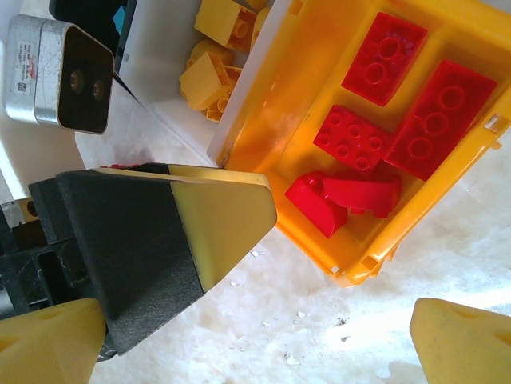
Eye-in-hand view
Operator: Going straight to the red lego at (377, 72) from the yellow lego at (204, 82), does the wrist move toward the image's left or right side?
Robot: Right.
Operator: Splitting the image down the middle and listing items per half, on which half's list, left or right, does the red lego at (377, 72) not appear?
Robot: Left.
